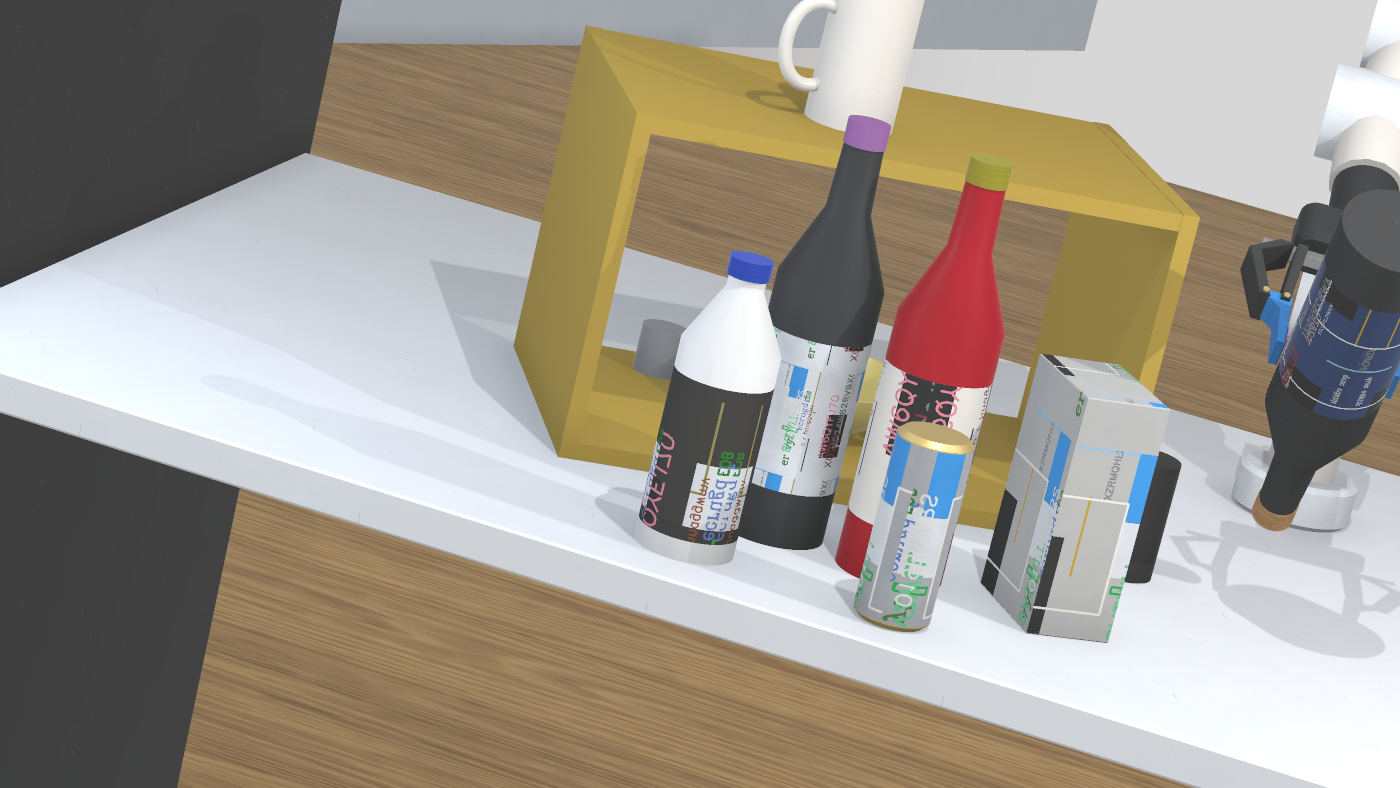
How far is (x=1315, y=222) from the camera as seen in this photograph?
3.139m

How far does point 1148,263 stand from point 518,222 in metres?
0.726

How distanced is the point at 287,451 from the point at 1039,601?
524mm

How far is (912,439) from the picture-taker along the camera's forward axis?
9.651ft

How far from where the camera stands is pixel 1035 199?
3.174 metres

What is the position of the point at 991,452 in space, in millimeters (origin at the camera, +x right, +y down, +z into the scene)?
(223, 45, 3397)

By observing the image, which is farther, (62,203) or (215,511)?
(215,511)

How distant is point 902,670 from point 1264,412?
3442 mm

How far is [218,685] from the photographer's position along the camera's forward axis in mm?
4364

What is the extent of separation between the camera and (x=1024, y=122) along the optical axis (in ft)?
11.095

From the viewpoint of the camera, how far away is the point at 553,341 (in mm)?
3267

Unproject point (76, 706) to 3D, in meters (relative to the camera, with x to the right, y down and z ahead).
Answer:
(-0.519, 0.260, 3.699)

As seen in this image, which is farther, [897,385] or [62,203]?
[62,203]

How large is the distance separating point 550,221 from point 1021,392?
0.484m

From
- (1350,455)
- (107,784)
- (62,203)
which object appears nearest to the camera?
(62,203)

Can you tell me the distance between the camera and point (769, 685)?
4731mm

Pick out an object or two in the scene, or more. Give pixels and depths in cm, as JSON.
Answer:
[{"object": "bottle", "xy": [820, 351], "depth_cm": 305.0}]

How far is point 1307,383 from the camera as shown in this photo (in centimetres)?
303.5
